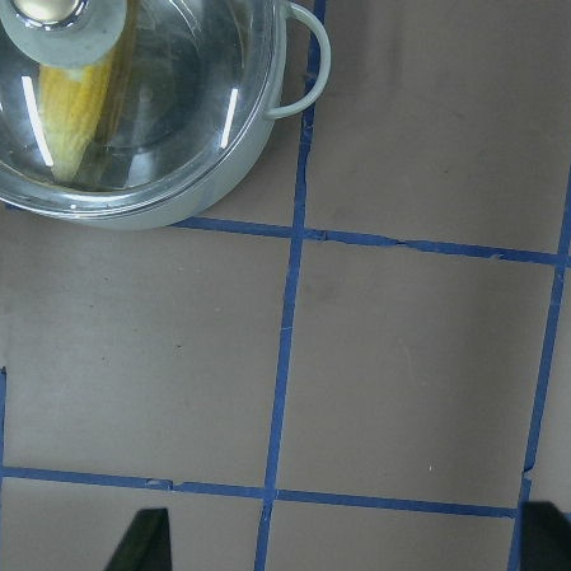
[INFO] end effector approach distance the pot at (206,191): 0.262 metres.
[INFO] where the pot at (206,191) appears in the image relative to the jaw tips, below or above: Above.
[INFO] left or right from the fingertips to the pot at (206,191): Left.
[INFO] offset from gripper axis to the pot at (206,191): 0.076 metres to the left / 0.108 metres up.
